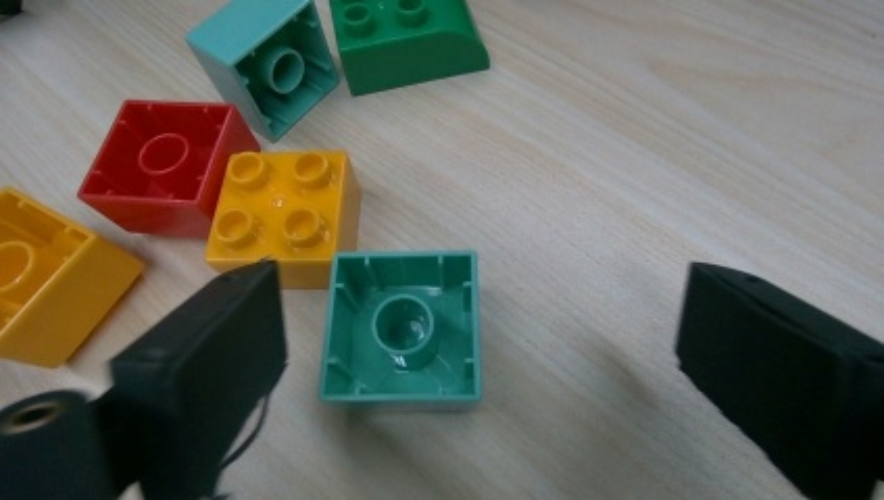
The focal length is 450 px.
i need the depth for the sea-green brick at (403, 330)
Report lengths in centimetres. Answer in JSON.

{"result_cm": 11.2}

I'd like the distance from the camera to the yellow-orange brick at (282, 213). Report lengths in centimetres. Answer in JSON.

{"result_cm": 11.1}

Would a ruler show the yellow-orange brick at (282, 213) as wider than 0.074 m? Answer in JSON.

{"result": false}

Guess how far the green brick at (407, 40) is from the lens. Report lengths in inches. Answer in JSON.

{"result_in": 5.3}

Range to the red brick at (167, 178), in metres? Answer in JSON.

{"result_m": 0.115}

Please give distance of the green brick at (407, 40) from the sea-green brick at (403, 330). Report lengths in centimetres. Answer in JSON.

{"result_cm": 8.6}

